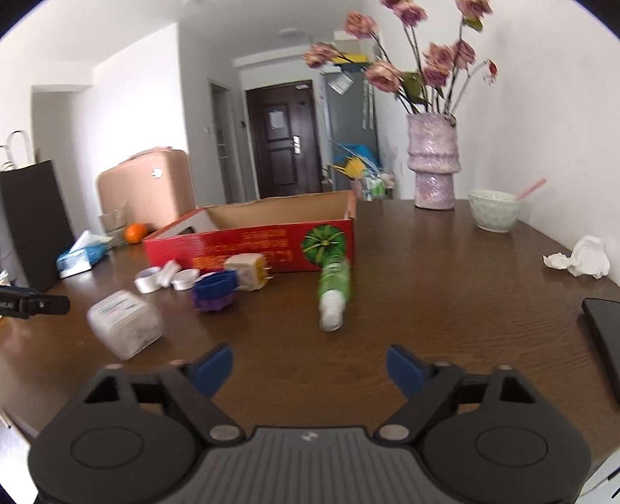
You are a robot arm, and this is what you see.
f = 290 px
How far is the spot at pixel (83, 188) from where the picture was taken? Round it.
~9 ft.
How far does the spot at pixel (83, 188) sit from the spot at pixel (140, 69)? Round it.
~6 ft.
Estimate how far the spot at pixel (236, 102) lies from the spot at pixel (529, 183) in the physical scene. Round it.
~15 ft.
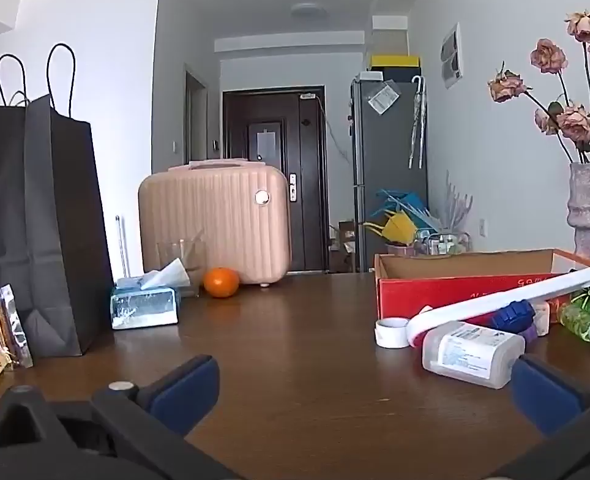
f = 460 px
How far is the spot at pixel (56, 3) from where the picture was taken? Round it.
~10 ft.
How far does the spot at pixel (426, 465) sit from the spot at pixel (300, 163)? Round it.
~17 ft.
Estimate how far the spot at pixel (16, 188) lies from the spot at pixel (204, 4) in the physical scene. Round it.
~13 ft.
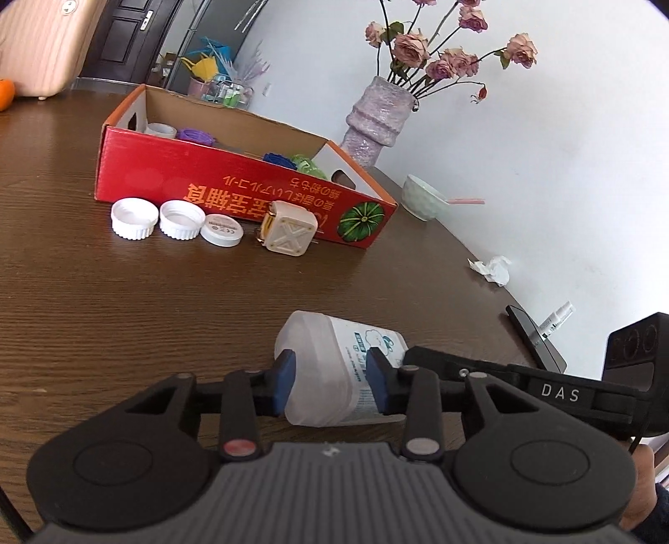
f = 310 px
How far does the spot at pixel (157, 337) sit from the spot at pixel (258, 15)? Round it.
~11 ft.
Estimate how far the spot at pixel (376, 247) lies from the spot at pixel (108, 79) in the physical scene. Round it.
~16 ft.
